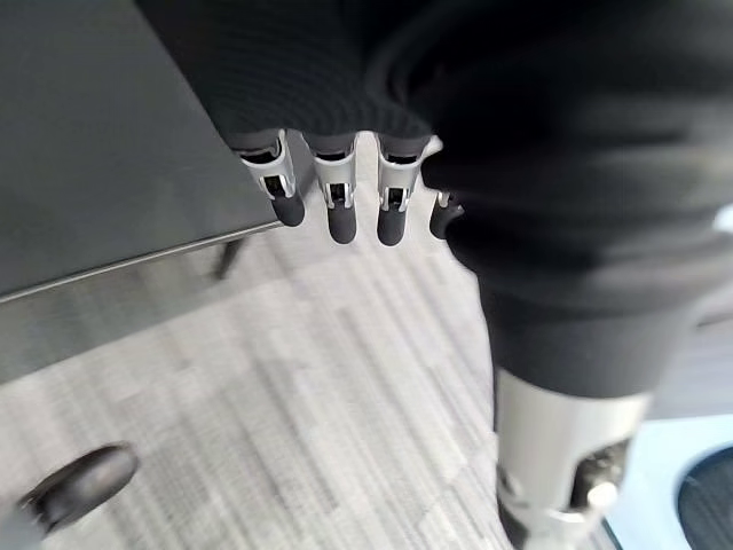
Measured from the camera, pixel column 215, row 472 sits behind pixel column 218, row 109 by 17.9 inches.
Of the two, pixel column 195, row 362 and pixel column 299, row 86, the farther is pixel column 195, row 362.
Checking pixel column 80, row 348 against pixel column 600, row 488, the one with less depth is pixel column 600, row 488.
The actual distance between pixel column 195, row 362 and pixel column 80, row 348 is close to 6.0 inches.
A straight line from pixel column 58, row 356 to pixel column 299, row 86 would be 24.4 inches long.
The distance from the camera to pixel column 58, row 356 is 19.7 inches.
